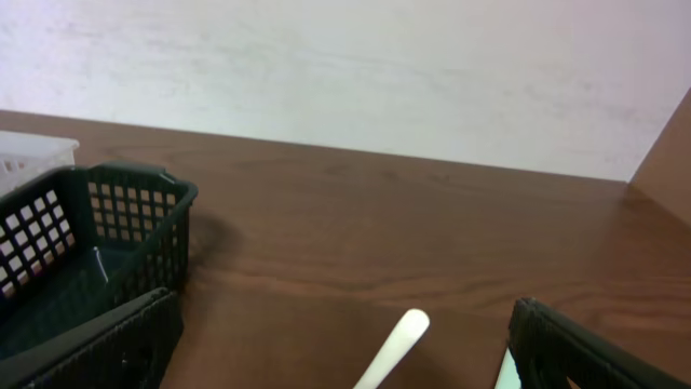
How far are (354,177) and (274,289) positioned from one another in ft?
0.83

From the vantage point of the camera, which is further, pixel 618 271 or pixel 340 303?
pixel 618 271

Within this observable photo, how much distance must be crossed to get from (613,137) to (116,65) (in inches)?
32.81

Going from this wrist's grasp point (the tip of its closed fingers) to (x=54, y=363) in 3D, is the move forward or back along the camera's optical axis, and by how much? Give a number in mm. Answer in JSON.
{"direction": "back", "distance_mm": 37}

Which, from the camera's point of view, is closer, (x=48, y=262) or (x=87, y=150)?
(x=48, y=262)

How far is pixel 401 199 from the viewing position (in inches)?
19.48

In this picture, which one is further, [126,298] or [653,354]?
[653,354]

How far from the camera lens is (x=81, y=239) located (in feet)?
1.06

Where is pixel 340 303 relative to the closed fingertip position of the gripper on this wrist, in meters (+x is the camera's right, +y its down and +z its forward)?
(-0.001, 0.066, 0.227)

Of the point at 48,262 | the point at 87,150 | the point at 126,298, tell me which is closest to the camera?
the point at 126,298

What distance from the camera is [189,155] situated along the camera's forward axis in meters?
0.54

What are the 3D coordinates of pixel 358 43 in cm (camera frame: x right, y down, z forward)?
(2.5, -22.3, 52.2)

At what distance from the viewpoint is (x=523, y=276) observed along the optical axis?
0.38m

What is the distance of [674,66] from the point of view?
542mm

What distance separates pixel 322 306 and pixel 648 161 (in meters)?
0.65

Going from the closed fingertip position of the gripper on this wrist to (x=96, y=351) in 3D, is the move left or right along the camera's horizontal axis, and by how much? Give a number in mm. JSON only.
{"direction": "left", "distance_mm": 48}

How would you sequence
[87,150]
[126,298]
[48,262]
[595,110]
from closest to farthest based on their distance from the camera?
[126,298]
[48,262]
[87,150]
[595,110]

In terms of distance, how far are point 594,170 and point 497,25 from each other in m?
0.33

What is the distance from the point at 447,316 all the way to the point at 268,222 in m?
0.22

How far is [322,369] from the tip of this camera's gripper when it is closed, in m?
0.20

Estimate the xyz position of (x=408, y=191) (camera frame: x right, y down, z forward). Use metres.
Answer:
(0.097, -0.002, 0.516)

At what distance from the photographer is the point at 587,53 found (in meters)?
0.53

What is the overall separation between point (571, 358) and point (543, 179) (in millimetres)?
624

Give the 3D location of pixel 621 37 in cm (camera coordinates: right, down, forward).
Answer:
(42.0, -23.4, 52.2)

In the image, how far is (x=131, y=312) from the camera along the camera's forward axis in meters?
0.08

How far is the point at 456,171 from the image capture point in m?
0.60

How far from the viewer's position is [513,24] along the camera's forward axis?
0.51 m
